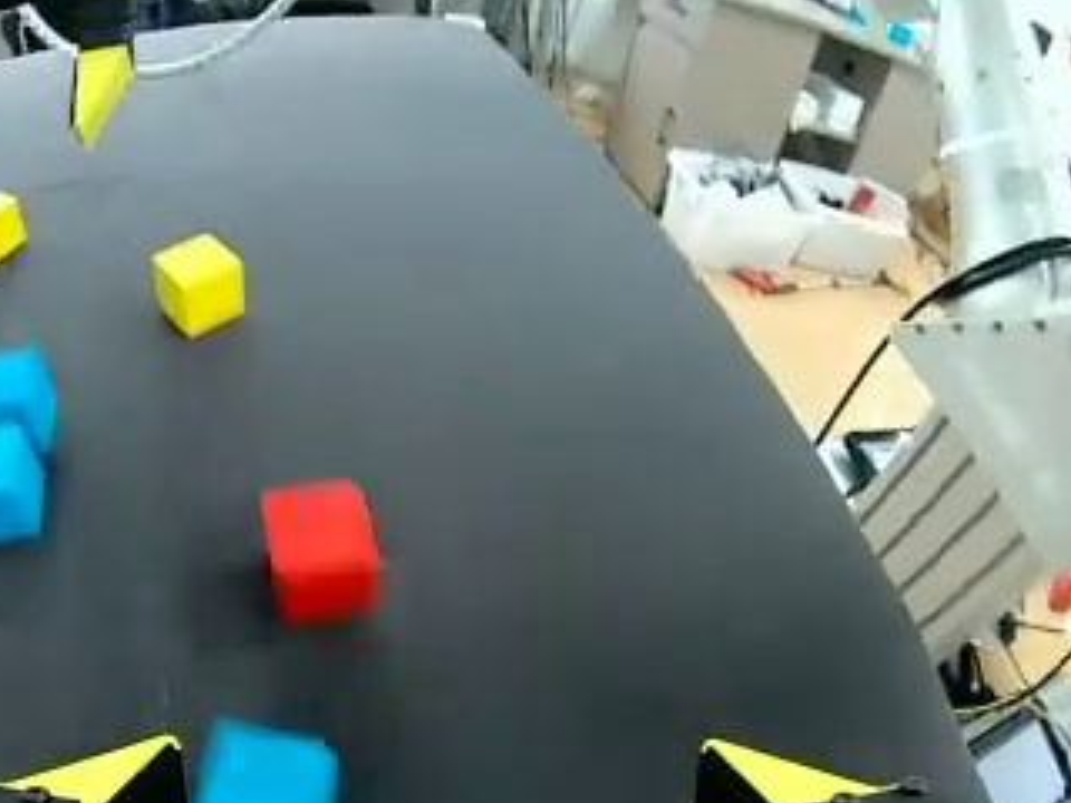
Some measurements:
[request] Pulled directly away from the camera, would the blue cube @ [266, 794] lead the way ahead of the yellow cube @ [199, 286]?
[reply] no
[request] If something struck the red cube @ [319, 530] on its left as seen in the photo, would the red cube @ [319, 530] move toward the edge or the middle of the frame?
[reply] the middle
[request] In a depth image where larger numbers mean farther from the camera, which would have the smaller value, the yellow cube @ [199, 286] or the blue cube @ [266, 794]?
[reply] the blue cube
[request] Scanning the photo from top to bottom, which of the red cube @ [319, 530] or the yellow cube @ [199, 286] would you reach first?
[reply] the yellow cube
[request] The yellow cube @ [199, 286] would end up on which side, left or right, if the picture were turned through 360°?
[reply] left
